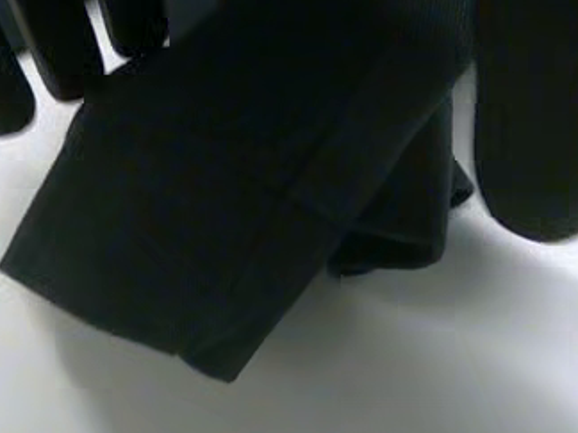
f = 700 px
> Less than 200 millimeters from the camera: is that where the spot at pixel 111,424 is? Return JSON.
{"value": true}
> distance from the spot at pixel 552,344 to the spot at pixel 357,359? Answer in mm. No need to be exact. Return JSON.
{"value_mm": 37}
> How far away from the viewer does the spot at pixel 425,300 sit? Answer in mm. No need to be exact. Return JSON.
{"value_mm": 149}
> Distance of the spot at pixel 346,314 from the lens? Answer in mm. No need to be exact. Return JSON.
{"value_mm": 150}
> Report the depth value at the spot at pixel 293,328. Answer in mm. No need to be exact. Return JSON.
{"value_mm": 151}
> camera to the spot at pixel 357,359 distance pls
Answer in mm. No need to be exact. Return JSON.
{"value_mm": 144}
